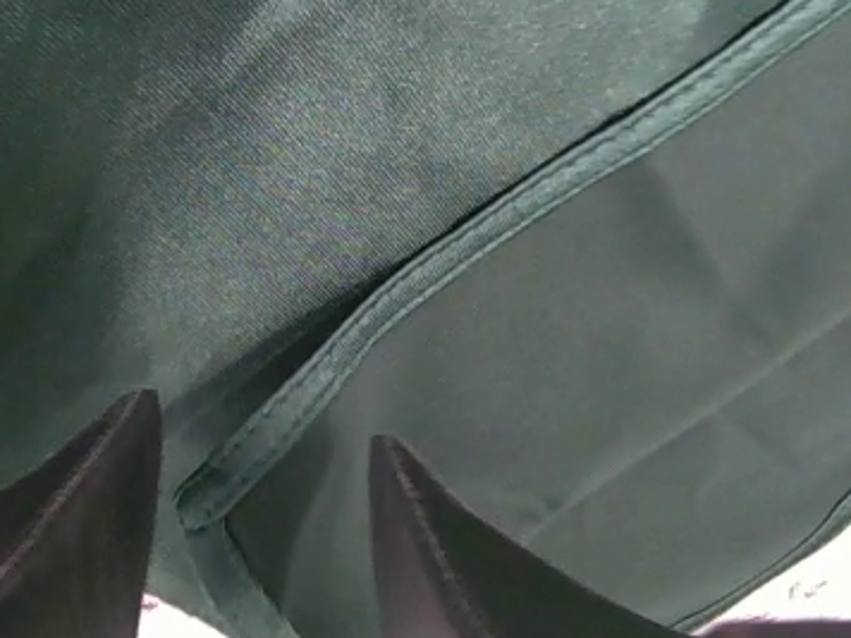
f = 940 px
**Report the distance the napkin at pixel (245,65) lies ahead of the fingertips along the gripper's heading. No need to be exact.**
Roughly 4 centimeters ahead of the tips.

